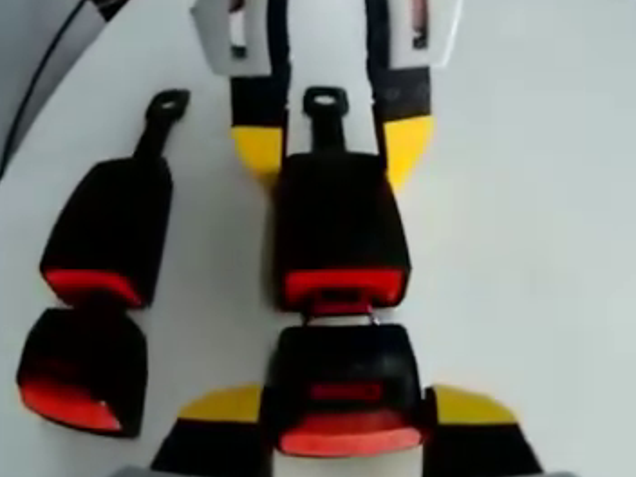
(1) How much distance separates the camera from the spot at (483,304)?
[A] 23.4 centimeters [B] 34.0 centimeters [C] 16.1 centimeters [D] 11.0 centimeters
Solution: [C] 16.1 centimeters
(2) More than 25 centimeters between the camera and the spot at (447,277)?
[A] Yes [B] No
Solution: [B] No
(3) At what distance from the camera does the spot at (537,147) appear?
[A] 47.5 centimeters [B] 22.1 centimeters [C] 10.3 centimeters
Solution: [B] 22.1 centimeters
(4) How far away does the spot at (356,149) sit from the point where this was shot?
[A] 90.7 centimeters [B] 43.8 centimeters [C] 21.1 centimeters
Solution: [C] 21.1 centimeters
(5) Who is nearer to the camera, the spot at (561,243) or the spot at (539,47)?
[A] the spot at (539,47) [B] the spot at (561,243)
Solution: [B] the spot at (561,243)
